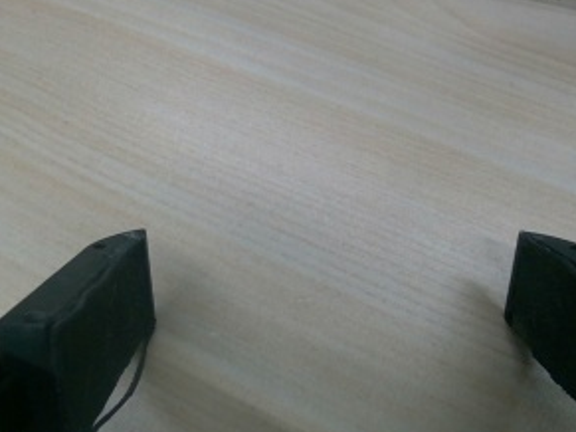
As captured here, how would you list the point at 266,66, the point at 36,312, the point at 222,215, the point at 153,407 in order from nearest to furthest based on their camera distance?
the point at 36,312 < the point at 153,407 < the point at 222,215 < the point at 266,66

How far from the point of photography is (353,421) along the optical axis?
93mm

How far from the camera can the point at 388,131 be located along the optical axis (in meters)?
0.127

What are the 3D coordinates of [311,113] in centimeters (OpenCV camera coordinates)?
(0.7, -3.1, 13.0)

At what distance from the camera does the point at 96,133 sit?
128mm

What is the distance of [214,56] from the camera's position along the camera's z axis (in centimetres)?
14.2

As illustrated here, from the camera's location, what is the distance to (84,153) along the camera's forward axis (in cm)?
12.5

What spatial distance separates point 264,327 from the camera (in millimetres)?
102

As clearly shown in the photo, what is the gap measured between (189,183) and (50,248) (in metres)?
0.040

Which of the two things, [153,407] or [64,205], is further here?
[64,205]

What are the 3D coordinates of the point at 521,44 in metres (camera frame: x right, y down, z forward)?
(0.077, -0.057, 0.142)

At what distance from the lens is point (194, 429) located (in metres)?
0.093

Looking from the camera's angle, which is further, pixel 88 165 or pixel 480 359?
pixel 88 165

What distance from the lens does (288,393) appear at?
95mm

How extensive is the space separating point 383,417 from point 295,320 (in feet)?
0.094

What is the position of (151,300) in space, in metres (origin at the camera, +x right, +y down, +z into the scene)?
(-0.029, 0.018, 0.092)

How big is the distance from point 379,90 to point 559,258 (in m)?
0.078

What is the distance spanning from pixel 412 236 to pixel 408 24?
7.9 centimetres

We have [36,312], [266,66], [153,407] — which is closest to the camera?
[36,312]

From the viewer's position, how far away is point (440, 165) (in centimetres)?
12.1

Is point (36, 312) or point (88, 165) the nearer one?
point (36, 312)

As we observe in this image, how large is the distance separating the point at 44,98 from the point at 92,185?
0.125 feet
